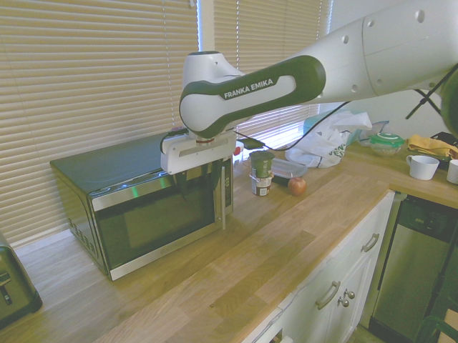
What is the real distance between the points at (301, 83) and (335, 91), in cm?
5.0
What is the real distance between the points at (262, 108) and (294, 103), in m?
0.05
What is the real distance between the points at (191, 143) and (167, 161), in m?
0.07
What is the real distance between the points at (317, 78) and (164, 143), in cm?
34.9
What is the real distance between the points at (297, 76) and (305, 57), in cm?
2.7
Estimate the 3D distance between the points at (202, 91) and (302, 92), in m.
0.16
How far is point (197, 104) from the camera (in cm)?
47.0
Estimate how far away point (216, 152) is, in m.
0.70
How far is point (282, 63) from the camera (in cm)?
39.8
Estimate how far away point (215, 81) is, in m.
0.50
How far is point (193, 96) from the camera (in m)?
0.47
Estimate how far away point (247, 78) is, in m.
0.42
